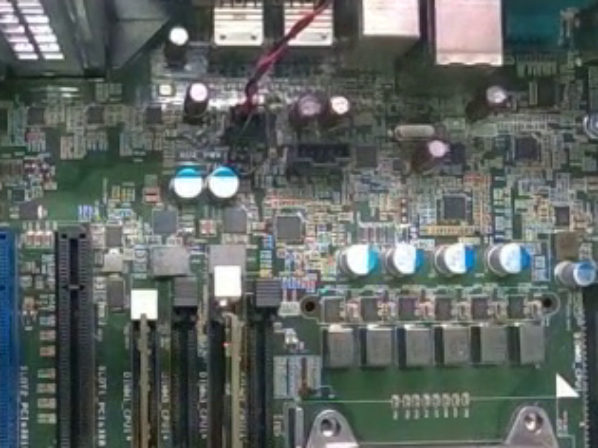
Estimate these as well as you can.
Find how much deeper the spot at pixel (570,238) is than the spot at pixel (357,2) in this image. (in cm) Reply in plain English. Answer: That's about 3.0 cm.
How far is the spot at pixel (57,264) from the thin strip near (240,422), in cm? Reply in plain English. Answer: 6.4 cm
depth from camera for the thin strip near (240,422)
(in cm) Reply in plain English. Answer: Looks like 19.8 cm.
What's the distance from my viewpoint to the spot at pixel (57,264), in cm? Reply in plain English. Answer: Somewhere near 18.9 cm.
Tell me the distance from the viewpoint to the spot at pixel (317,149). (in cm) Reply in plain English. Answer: Roughly 19.7 cm.
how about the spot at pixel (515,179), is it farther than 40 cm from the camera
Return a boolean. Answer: false
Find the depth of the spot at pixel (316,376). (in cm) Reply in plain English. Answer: Close to 20.4 cm.
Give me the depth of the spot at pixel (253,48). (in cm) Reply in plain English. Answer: 19.7 cm, roughly.
